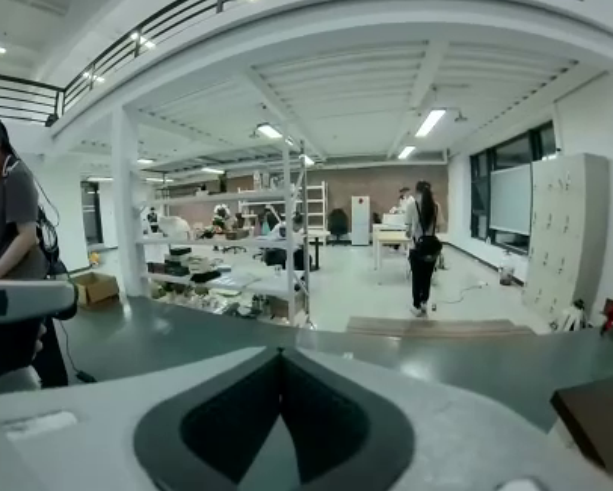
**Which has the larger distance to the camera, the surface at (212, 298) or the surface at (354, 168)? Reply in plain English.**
Measured from the camera, the farther of the surface at (212, 298) and the surface at (354, 168) is the surface at (354, 168).

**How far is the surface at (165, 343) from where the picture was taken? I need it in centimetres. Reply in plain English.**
The image puts the surface at (165, 343) at a depth of 151 centimeters.

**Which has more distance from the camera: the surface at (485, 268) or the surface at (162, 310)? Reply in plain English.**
Looking at the surface at (162, 310) and the surface at (485, 268), the one further back is the surface at (485, 268).

